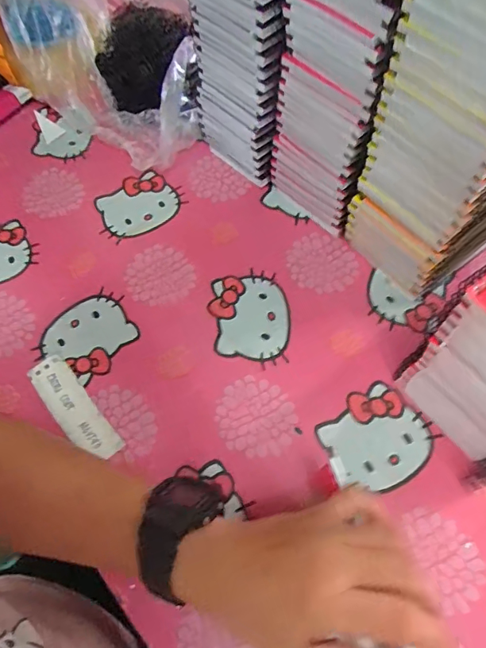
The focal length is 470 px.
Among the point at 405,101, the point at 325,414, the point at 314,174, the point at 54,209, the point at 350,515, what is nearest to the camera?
the point at 350,515

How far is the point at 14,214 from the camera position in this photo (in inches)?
18.83

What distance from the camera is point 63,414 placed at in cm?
38.5

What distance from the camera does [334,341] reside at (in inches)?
15.74

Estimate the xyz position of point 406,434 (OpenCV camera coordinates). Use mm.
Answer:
(128, 87, 364)

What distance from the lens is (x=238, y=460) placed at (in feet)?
1.188

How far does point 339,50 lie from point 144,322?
0.263 m

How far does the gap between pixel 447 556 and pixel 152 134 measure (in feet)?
1.517

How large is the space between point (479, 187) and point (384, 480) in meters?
0.217

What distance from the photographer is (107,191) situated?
1.598ft

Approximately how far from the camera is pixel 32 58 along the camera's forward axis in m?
0.496

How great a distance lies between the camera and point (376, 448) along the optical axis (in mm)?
362

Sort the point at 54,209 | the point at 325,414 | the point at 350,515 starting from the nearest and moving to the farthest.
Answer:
1. the point at 350,515
2. the point at 325,414
3. the point at 54,209

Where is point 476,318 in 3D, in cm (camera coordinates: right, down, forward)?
(13.1, -0.3, 26.1)

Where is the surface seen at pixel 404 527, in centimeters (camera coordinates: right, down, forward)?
(11.6, 14.7, 33.6)

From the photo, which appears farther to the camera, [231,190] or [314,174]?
[231,190]

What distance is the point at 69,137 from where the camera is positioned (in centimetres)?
51.4

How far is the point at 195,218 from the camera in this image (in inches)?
18.40

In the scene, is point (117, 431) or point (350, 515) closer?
point (350, 515)

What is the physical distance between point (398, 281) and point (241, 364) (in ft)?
0.533

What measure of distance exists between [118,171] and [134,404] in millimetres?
254

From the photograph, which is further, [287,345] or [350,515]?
[287,345]

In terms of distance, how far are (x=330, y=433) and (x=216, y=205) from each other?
0.251 metres
